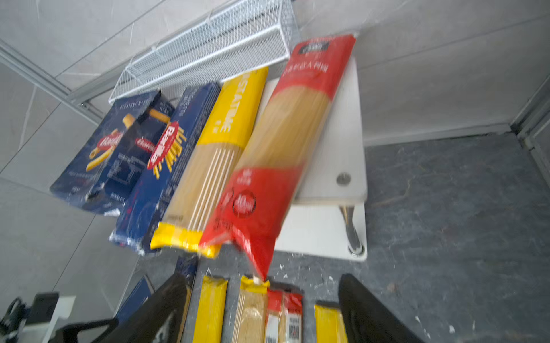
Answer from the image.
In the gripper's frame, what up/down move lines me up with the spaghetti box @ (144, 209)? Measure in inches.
down by 2.2 in

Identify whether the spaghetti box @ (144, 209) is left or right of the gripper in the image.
left

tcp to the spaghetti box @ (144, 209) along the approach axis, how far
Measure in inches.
approx. 5.1 in

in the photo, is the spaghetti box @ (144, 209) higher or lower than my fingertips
higher

